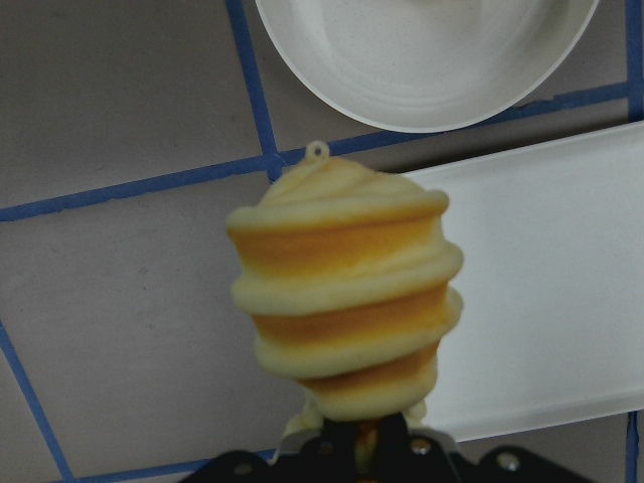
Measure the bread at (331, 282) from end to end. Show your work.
Actual size ≈ 5.6 cm
Endpoints: (233, 243), (447, 330)
Apparent size = √((447 - 233)² + (330 - 243)²) = 231 px
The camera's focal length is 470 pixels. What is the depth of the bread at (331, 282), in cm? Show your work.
Depth = focal length · actual size / apparent size = 470 · 5.6 / 231 = 11.4 cm
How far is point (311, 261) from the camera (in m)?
0.10
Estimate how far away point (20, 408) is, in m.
0.39
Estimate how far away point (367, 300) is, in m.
0.10
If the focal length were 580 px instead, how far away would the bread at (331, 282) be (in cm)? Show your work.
Depth = focal length · actual size / apparent size = 580 · 5.6 / 231 = 14.1 cm
